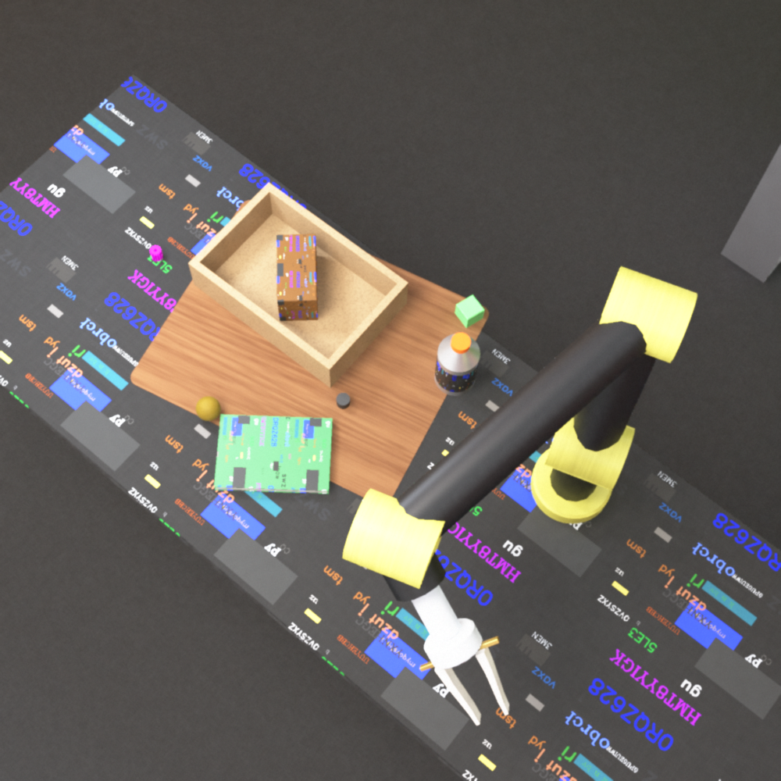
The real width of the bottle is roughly 0.06 meters.
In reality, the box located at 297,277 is 0.06 meters wide.
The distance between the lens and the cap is 1.97 meters.
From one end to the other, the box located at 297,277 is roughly 0.14 meters.
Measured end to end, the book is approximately 0.18 meters.
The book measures 0.12 meters across.
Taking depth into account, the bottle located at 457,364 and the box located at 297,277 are 0.31 meters apart.
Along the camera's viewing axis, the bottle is 1.90 meters out.
